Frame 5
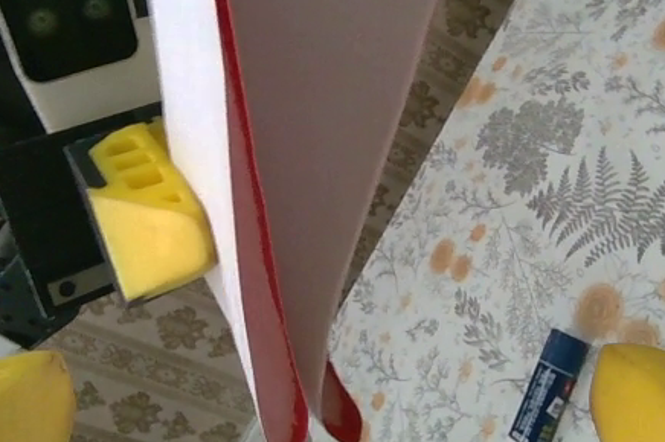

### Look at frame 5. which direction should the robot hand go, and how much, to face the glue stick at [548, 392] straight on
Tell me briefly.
You'd go 15.5 centimetres right and 25.4 centimetres down.

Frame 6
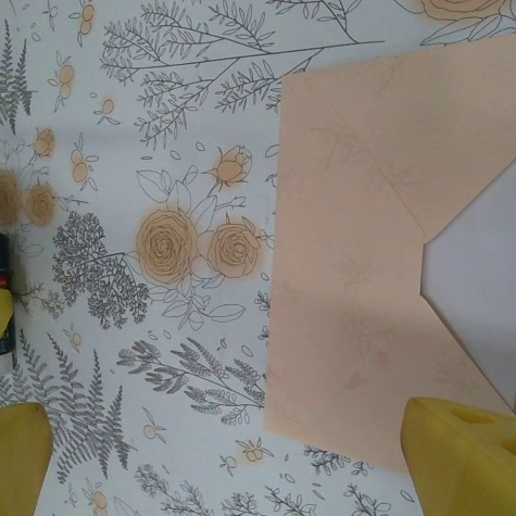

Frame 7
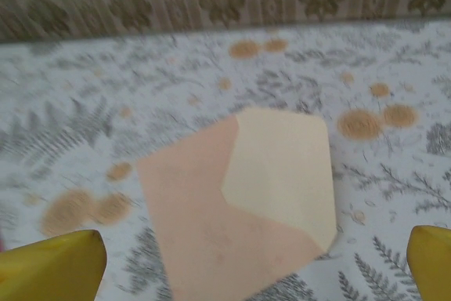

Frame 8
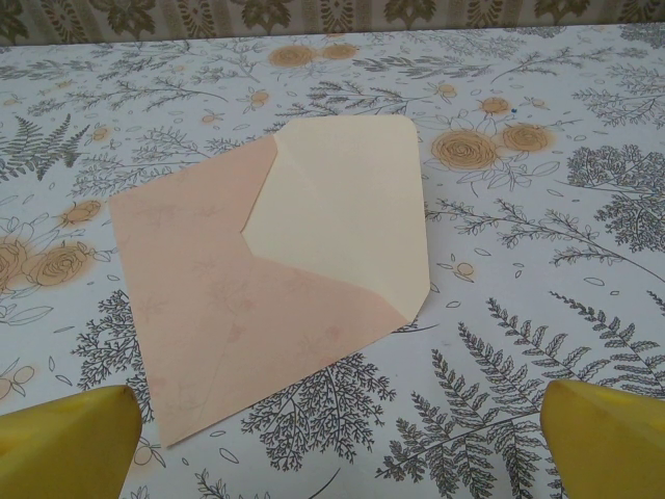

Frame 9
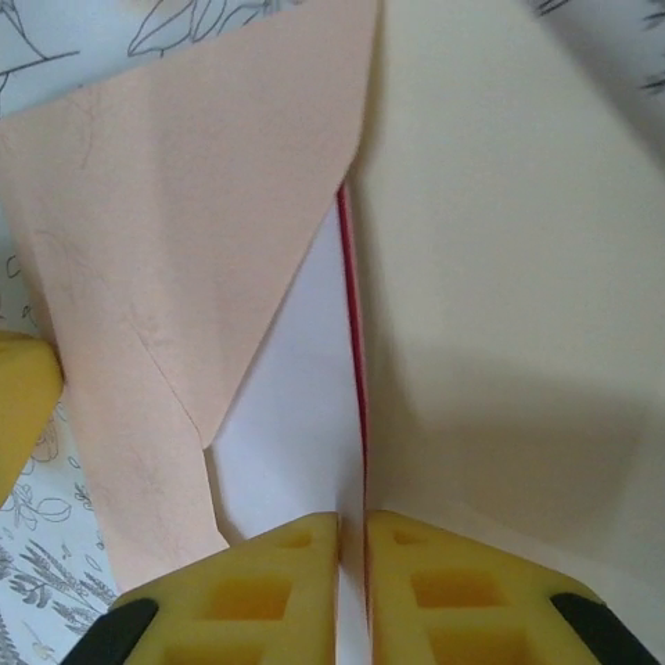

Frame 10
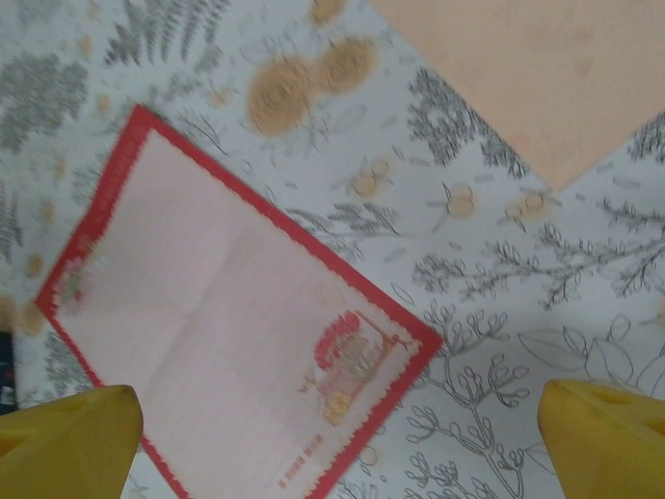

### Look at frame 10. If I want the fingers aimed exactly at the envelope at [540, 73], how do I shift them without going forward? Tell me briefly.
The offset is 8.9 centimetres right and 6.7 centimetres up.

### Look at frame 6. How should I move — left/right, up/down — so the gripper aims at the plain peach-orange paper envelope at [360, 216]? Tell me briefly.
The offset is 5.5 centimetres right and 1.6 centimetres up.

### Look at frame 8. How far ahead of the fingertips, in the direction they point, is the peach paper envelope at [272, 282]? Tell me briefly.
Around 10.5 centimetres forward.

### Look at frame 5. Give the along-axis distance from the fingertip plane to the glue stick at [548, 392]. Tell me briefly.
That'd be 22.9 centimetres.

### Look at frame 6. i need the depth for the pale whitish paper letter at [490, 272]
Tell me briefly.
Approximately 14.8 centimetres.

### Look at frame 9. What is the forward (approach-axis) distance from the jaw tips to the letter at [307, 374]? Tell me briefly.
1.8 centimetres or so.

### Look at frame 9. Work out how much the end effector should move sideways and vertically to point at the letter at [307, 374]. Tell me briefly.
Go 0.8 centimetres left and 2.2 centimetres up.

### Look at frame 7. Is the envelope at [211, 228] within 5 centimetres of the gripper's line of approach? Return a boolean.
false

